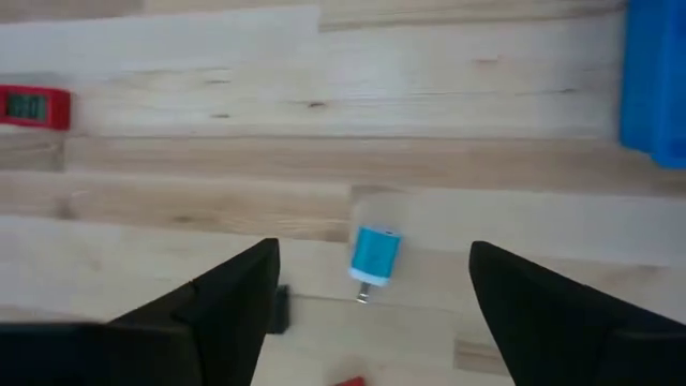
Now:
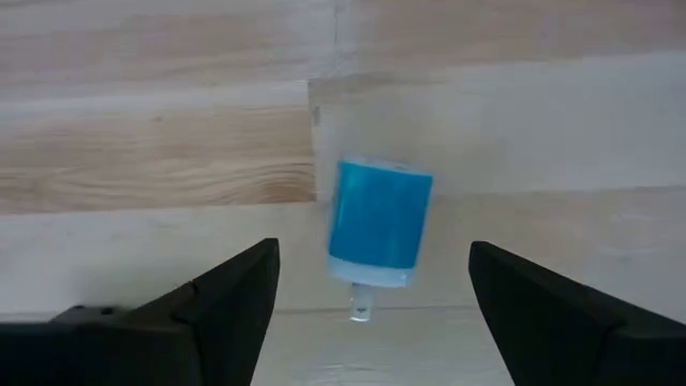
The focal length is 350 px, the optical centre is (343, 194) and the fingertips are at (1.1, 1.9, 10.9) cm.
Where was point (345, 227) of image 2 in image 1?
[360, 256]
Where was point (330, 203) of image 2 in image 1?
[355, 245]
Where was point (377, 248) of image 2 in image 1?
[371, 264]
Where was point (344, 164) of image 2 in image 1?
[361, 228]
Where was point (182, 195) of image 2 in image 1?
[284, 232]
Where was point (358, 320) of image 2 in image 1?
[363, 302]
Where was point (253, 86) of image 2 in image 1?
[324, 184]
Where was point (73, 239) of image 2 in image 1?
[227, 247]
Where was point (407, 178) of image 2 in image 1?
[387, 238]
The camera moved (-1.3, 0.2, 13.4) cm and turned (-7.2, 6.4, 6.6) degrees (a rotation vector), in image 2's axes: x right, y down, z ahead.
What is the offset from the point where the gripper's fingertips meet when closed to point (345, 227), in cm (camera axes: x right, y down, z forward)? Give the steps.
Same point in image 1: (360, 256)
Lens distortion: small
Without the rotation = (360, 256) rotated by (7.2, -6.4, -6.6) degrees = (325, 211)
Parallax in x = 325 - 345 = -20 px
Pixels from centre = 325 - 343 = -18 px
Depth = (focal length · move right - pixels from centre · move ahead) / parallax = (350 · (-1.3) - (-18) · 13.4) / (-20) = (-455 - (-241.2)) / (-20) = -213.8 / (-20) = 10.7 cm
Right of the camera = (x - centre x) · depth / focal length = (345 - 343) · 10.7 / 350 = 0.1 cm
Down from the camera = (y - centre y) · depth / focal length = (227 - 194) · 10.7 / 350 = 1.0 cm
From the fingertips = (right, down, depth) - fingertips = (0.1, 1.0, 10.7) - (1.1, 1.9, 10.9) = (-1.0, -0.9, -0.2) cm
Is that point where the fingertips would close? yes
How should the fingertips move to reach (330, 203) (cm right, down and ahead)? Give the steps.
Same point in image 1: (355, 245)
Lens distortion: small, but the point shifts too little to triangulate reliably
Estimated depth ≈ 13.0 cm
Right of the camera = (x - centre x) · depth / focal length = (330 - 343) · 13.0 / 350 = -0.5 cm
Down from the camera = (y - centre y) · depth / focal length = (203 - 194) · 13.0 / 350 = 0.3 cm
From the fingertips = (right, down, depth) - fingertips = (-0.5, 0.3, 13.0) - (1.1, 1.9, 10.9) = (-1.6, -1.6, 2.1) cm
Is that point where the fingertips would close? no
